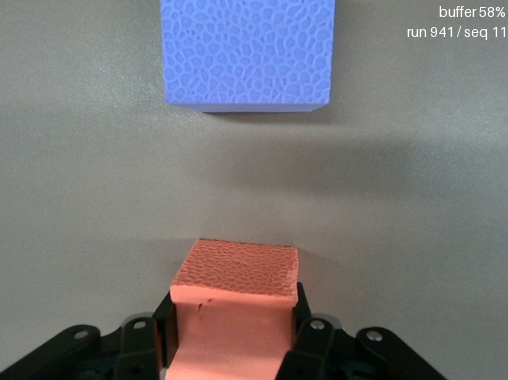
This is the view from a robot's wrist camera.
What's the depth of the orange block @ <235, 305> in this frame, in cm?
12.6 cm
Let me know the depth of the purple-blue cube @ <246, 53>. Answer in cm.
10.8 cm
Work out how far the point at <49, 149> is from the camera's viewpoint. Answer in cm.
17.5 cm
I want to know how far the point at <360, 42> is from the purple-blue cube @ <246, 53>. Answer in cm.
8.1 cm
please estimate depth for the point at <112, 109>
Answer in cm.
16.9 cm
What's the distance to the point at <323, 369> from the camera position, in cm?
8.7 cm
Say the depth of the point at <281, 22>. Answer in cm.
10.6 cm
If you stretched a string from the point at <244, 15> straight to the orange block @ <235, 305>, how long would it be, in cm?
11.0 cm
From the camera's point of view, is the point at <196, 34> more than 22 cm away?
no
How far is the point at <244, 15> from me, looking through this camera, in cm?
10.5 cm
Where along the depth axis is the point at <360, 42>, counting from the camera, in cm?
15.8 cm
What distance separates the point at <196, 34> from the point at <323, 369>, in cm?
11.5 cm
